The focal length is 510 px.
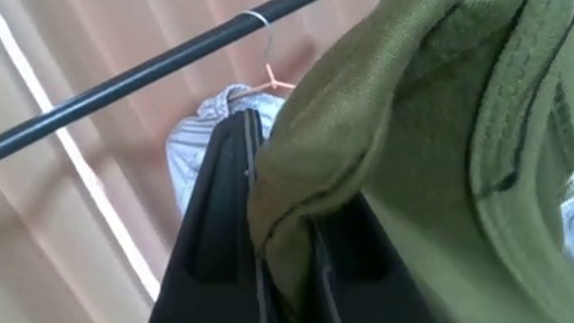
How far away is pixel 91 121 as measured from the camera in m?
0.651

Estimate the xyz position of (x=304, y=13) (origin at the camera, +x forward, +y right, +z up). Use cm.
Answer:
(75.1, 2.4, 22.0)

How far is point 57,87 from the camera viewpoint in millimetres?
624

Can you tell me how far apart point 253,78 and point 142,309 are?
43.0cm

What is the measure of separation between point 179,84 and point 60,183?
218 mm

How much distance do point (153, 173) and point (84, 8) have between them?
0.843 ft

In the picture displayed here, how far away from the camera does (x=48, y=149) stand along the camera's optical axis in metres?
0.645

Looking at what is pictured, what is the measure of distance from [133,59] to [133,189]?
18.5cm

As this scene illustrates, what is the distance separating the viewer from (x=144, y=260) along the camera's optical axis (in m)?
0.777

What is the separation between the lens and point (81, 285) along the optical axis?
79.6 centimetres

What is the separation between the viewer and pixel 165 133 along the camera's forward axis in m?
0.732

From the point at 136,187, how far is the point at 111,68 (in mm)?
174

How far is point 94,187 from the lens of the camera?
0.690m

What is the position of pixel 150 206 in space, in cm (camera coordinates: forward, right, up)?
(74.5, -20.8, -6.8)

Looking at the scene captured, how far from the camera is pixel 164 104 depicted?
713mm

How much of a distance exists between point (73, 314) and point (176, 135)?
370 millimetres

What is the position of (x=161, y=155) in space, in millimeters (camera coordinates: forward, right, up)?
(746, -192, 9)

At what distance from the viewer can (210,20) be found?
0.709 metres
